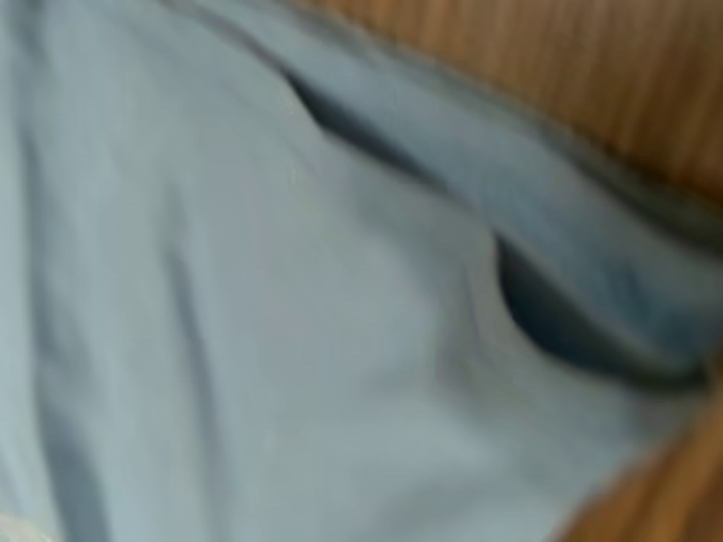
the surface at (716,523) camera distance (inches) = 5
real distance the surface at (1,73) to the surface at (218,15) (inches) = 3
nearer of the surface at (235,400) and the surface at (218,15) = surface at (218,15)
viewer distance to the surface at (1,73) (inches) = 7
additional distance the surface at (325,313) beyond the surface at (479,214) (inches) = 1
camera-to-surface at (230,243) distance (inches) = 7
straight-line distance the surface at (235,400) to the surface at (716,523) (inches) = 4
